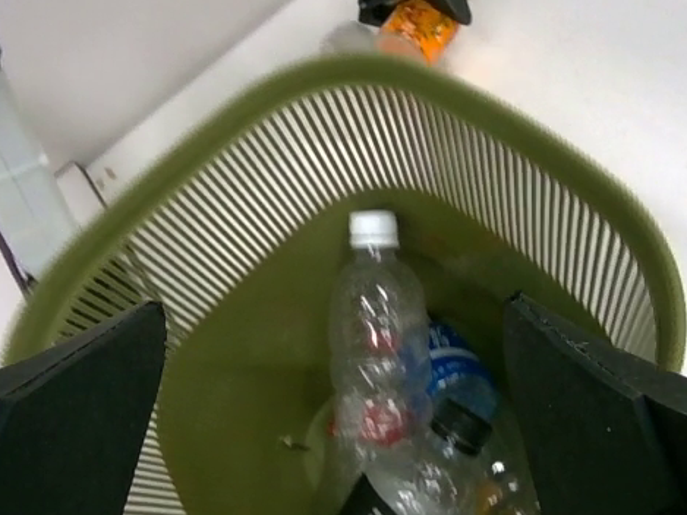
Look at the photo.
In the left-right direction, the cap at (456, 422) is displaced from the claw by 6.1 centimeters right.
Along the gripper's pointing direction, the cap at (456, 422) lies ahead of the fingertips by 4.1 centimeters.
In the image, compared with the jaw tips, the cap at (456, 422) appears lower.
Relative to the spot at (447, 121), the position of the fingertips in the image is lower.
